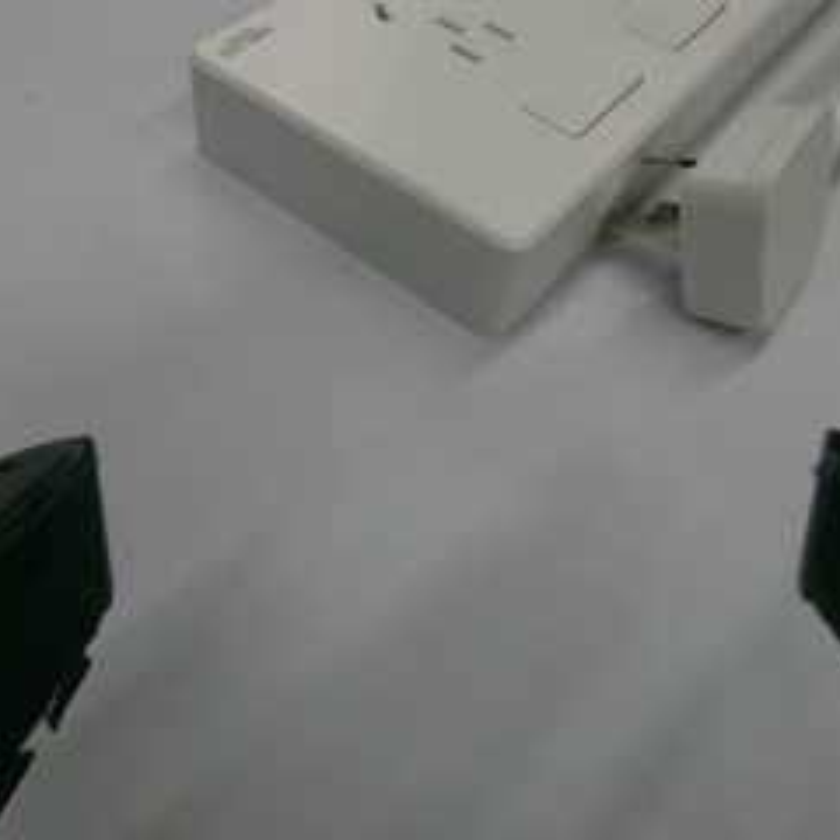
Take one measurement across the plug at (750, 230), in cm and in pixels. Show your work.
Physical size: about 4.3 cm
Opposite edges: (737, 327), (769, 105)
Size in pixels = sqrt((769 - 737)^2 + (327 - 105)^2) = 224 px
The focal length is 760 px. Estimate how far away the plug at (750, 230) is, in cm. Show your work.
Distance = focal length * physical size / size in pixels = 760 * 4.3 / 224 = 14.6 cm
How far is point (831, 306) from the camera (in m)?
0.166
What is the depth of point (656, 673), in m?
0.119
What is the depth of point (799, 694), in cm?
11.8
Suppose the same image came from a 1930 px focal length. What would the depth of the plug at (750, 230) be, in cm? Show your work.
Distance = focal length * physical size / size in pixels = 1930 * 4.3 / 224 = 37.0 cm
